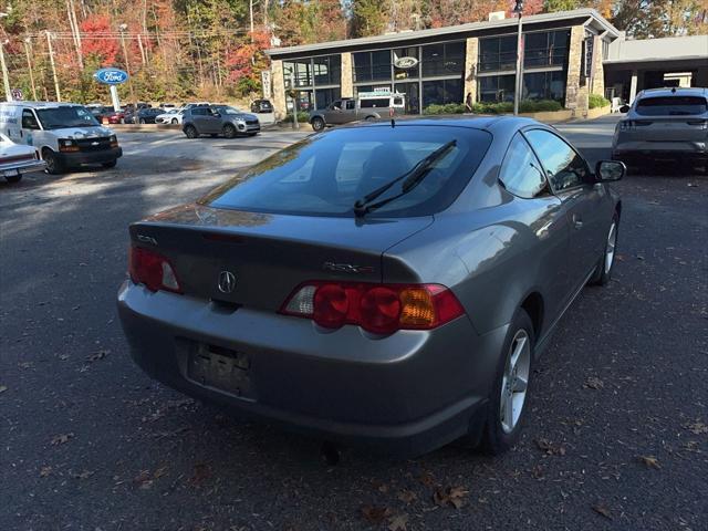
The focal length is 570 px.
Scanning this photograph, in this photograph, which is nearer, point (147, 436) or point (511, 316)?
point (511, 316)

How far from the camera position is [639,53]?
42.6 metres

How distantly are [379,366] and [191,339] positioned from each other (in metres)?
0.90

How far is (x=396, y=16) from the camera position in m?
71.6

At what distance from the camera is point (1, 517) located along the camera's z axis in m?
2.46

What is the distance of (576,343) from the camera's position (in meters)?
3.98

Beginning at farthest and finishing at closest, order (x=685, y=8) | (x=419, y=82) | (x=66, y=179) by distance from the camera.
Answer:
1. (x=685, y=8)
2. (x=419, y=82)
3. (x=66, y=179)

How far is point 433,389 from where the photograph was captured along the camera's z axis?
2150 mm

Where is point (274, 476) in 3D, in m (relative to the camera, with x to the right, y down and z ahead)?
(-0.37, 0.99, 2.68)

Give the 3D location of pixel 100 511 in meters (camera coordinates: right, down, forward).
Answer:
(-1.11, 1.07, 2.48)

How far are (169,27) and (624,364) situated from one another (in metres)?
83.5

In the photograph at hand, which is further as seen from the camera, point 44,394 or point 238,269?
point 44,394

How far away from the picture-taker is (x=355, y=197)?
2830mm

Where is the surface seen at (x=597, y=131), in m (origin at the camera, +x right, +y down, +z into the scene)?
(9.64, -5.31, 22.50)

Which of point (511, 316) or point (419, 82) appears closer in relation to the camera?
point (511, 316)

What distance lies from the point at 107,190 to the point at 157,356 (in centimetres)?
1095

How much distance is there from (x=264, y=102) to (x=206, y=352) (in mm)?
46858

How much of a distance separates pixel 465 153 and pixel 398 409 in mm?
1446

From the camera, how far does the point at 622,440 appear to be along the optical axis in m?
2.84

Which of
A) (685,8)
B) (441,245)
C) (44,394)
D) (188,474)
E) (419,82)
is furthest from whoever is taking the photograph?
(685,8)

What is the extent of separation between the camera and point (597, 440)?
9.36ft

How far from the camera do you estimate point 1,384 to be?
3.67 meters

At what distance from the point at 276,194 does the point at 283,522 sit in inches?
63.0
